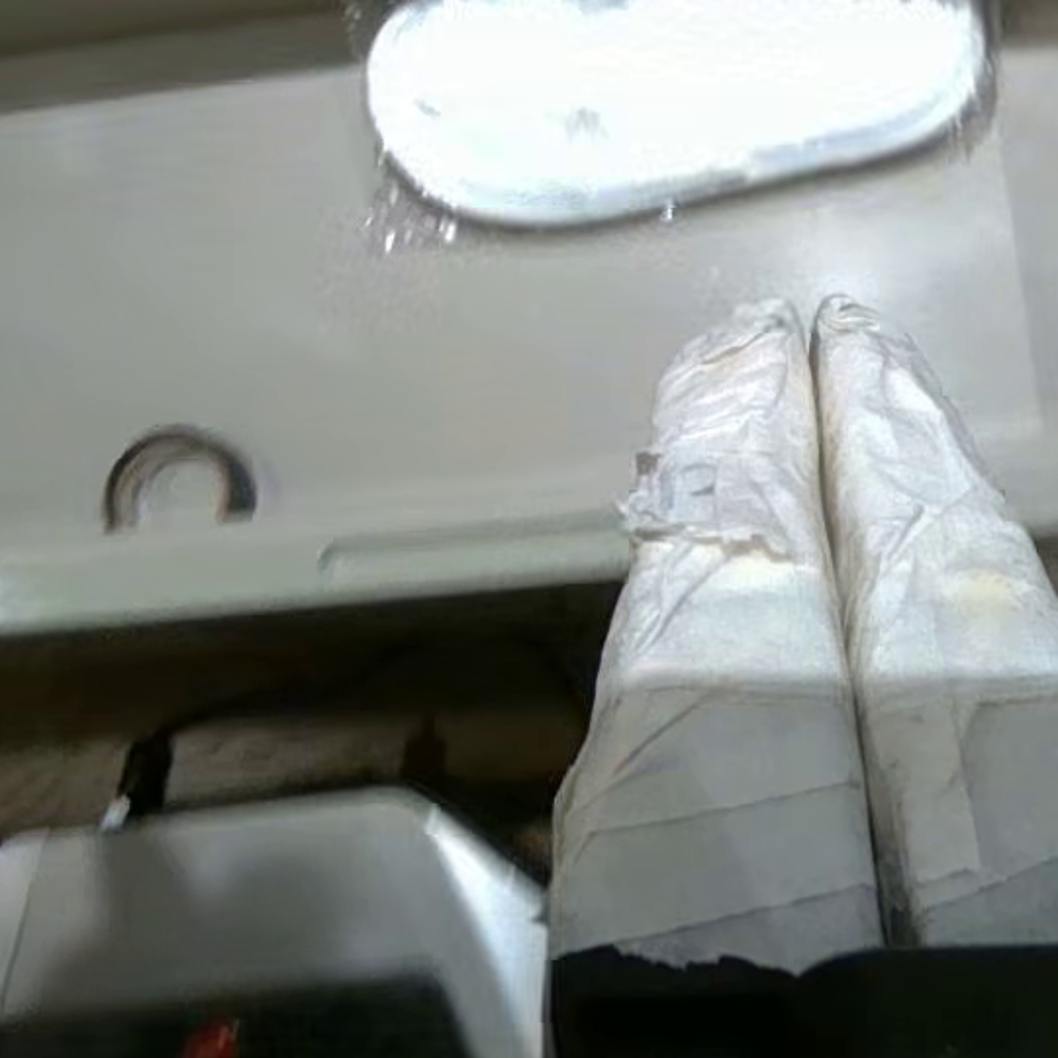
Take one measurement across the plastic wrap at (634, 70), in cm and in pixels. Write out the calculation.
True span ~ 27.9 cm
Endpoints: (370, 114), (993, 12)
Apparent span = sqrt((993 - 370)**2 + (114 - 12)**2) = 631 px
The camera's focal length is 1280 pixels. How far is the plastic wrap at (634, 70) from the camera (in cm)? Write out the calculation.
Depth = focal length * true span / apparent span = 1280 * 27.9 / 631 = 56.6 cm
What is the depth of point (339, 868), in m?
0.666
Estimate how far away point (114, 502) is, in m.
0.563
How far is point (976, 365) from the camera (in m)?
0.561
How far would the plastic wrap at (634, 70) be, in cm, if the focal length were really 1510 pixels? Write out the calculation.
Depth = focal length * true span / apparent span = 1510 * 27.9 / 631 = 66.8 cm
